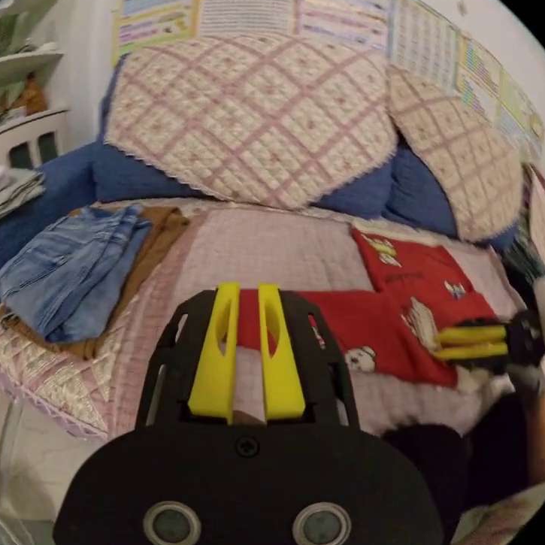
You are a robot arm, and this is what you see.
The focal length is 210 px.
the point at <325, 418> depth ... 0.057 m
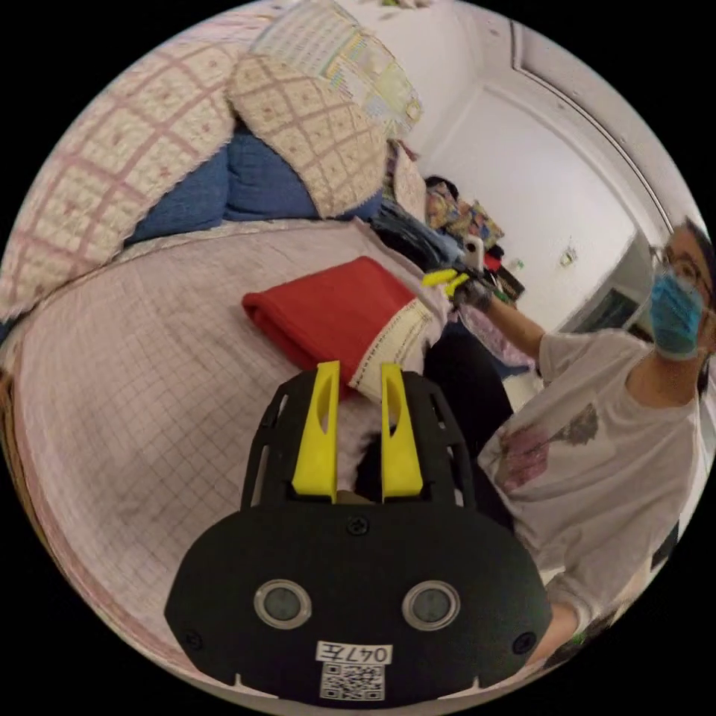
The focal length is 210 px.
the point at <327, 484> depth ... 0.062 m
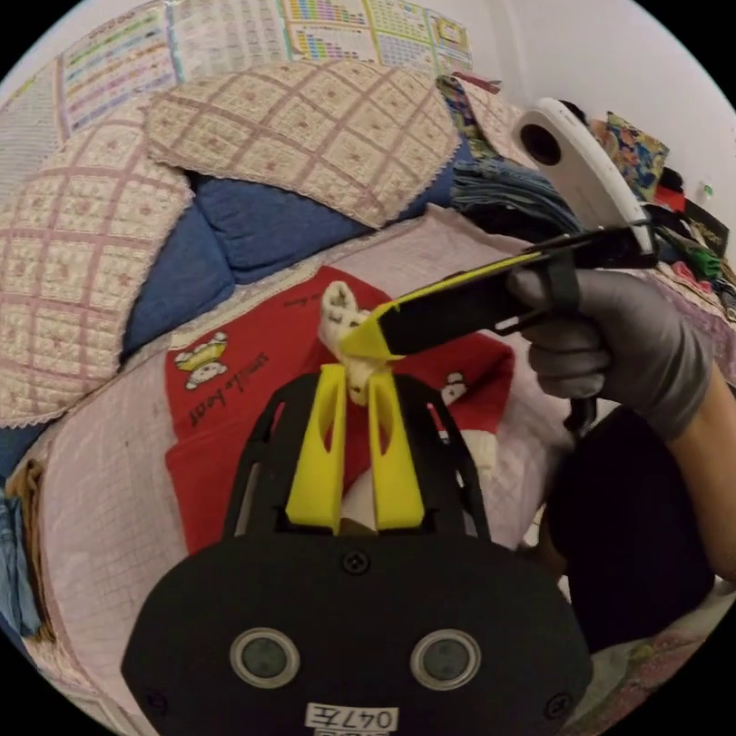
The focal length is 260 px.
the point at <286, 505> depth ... 0.064 m
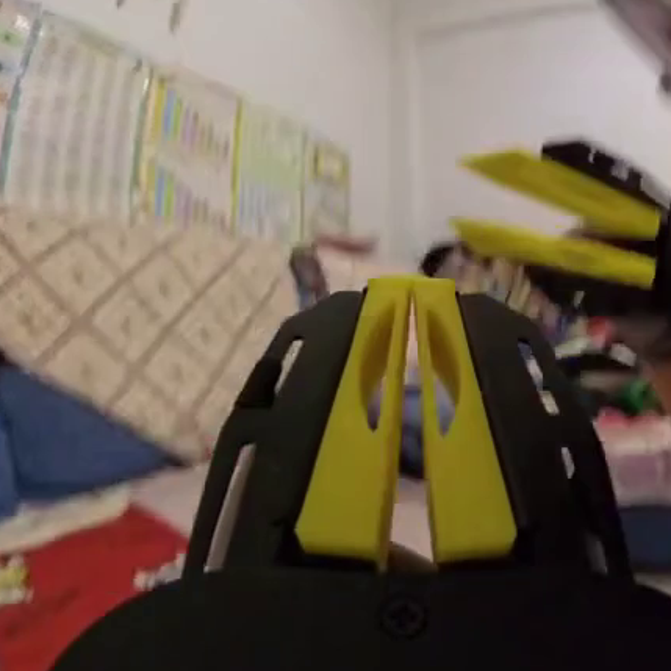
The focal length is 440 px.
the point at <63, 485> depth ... 0.884 m
